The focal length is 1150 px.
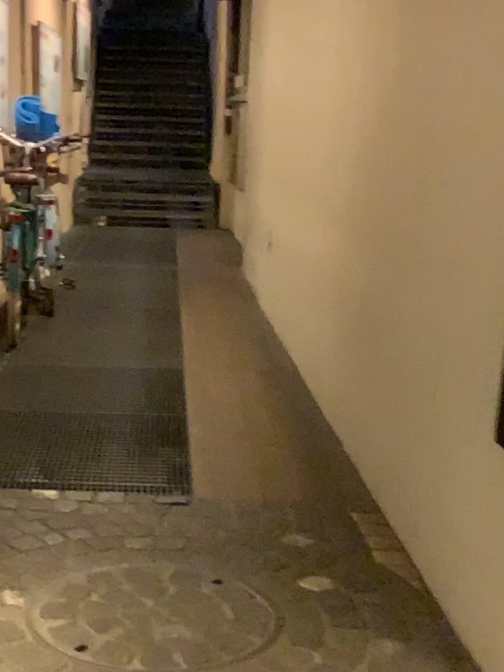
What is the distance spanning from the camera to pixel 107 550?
3.33 m

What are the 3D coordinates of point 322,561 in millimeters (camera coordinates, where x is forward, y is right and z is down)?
(3367, 210, 664)

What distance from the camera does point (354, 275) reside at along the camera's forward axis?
4.53 m

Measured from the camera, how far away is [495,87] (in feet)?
9.43

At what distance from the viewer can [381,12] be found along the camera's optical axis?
4.24 meters

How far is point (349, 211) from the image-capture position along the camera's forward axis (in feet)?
15.3

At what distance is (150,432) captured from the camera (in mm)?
4571

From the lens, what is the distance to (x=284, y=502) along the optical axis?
3854 millimetres

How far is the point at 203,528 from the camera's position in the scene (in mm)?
3566

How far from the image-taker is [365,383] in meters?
4.28
